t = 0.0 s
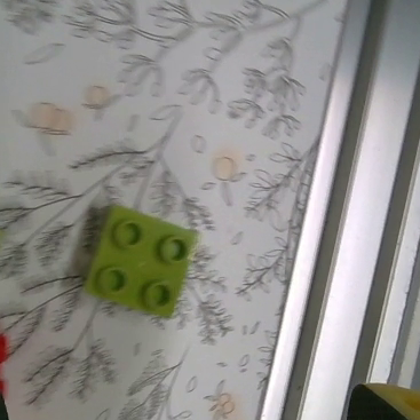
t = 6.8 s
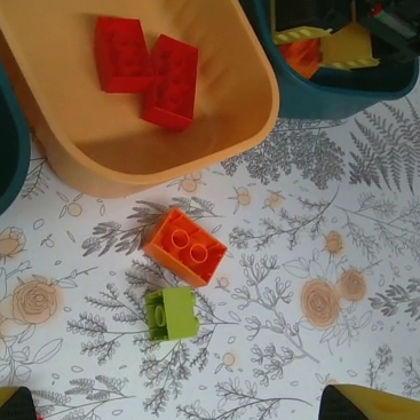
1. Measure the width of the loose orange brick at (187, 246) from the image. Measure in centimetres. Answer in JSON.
{"estimate_cm": 5.0}
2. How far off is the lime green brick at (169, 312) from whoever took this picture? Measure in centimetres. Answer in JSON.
{"estimate_cm": 27.0}
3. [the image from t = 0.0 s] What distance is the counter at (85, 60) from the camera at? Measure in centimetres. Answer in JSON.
{"estimate_cm": 16.0}
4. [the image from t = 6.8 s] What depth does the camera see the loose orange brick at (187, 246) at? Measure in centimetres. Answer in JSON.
{"estimate_cm": 30.0}
